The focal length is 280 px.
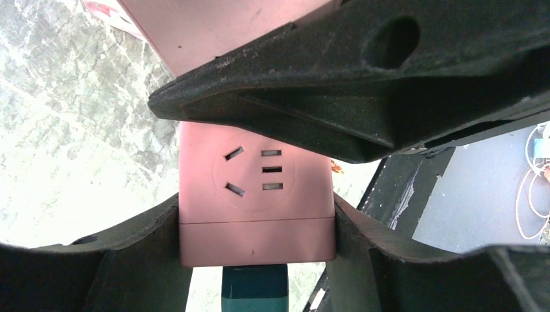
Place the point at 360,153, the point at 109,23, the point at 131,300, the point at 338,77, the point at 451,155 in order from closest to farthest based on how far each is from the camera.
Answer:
the point at 338,77 → the point at 131,300 → the point at 360,153 → the point at 109,23 → the point at 451,155

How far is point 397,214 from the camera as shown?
43.9cm

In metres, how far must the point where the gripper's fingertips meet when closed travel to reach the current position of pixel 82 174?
0.213

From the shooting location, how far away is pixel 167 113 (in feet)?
0.294

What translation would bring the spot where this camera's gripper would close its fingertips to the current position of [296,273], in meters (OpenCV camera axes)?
(0.036, 0.135, 0.218)

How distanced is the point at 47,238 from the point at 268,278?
0.838 feet

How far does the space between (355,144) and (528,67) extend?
2.22 inches

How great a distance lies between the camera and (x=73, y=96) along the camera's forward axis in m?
0.263

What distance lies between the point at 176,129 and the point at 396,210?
34.8 cm

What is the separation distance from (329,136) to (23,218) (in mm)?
293

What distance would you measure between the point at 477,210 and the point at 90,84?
651mm

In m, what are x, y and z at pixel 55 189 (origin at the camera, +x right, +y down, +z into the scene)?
(-0.204, 0.029, 0.258)

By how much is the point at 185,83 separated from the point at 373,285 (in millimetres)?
73

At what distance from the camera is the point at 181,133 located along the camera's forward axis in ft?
0.364

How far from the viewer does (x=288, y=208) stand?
10.6cm

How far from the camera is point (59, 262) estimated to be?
4.8 cm

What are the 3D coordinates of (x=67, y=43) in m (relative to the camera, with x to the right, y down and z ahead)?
(-0.195, -0.108, 0.261)

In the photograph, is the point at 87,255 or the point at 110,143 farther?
the point at 110,143

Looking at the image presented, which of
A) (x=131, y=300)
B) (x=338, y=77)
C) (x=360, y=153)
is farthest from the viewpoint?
(x=360, y=153)

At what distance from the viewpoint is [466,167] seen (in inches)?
20.26

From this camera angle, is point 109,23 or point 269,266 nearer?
point 269,266

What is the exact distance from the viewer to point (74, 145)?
26.4cm

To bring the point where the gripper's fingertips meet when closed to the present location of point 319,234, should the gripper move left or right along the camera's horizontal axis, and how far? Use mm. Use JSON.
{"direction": "right", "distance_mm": 23}

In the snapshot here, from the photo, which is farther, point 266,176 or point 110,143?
point 110,143

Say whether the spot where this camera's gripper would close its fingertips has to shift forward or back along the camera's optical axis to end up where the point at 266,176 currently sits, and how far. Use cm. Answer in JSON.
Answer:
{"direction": "back", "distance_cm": 4.2}

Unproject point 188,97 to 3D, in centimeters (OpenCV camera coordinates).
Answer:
(-2.4, -1.7, 7.9)

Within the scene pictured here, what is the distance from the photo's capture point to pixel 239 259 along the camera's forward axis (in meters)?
0.103
